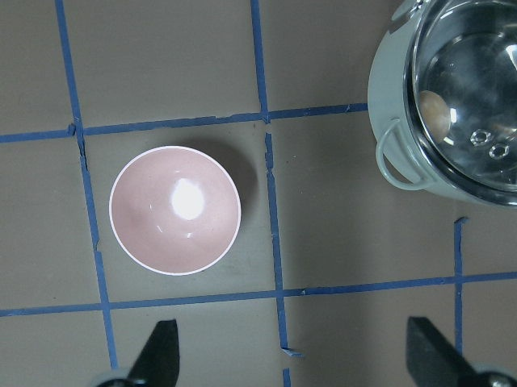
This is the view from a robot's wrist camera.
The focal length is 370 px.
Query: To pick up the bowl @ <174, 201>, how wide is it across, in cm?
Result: ~14.8 centimetres.
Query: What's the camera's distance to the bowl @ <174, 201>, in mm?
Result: ~484 millimetres.
